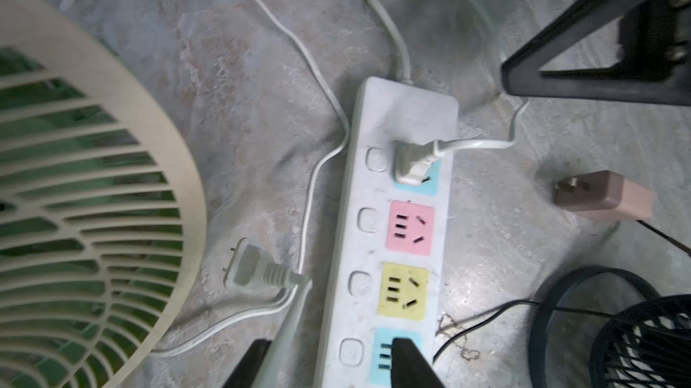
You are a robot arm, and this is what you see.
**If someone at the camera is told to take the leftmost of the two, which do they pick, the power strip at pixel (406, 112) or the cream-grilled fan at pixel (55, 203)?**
the cream-grilled fan

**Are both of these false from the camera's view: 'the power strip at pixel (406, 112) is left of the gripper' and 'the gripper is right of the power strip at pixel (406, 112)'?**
yes

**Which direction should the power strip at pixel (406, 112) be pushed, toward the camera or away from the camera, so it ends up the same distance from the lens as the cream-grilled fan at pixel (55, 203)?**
toward the camera

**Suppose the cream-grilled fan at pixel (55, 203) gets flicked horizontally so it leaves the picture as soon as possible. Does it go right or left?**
left

